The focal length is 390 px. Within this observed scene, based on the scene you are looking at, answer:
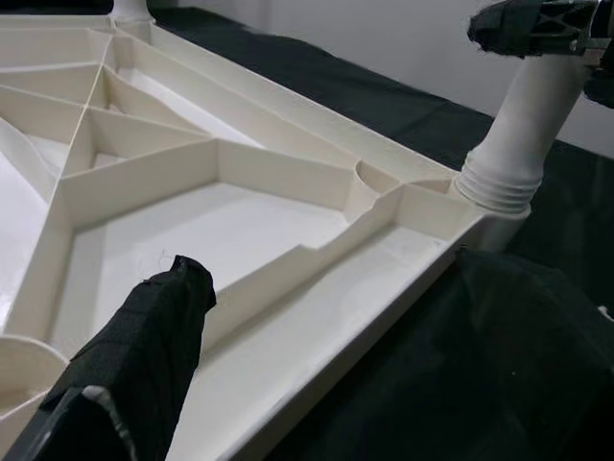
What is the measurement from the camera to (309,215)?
0.880 feet

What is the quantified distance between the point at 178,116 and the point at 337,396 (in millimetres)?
247

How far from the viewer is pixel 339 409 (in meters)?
0.158

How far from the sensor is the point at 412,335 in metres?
0.194

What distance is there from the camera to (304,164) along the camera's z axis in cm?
27.3

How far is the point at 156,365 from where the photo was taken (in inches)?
2.75

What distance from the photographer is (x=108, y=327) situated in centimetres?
6.8

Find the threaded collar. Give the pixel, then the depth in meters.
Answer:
(494, 182), 0.260 meters

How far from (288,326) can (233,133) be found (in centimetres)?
21.6

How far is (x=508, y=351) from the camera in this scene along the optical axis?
81mm

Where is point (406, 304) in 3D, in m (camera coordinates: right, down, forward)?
(0.048, 0.036, 0.200)

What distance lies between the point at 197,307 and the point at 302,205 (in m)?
0.189

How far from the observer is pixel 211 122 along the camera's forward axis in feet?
1.174

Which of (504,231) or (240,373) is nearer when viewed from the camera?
(240,373)

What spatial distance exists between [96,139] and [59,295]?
5.39 inches

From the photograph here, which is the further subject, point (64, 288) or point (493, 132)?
point (493, 132)

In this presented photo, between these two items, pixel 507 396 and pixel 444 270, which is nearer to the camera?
pixel 507 396

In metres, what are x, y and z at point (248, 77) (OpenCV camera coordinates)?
(-0.063, -0.157, 0.394)
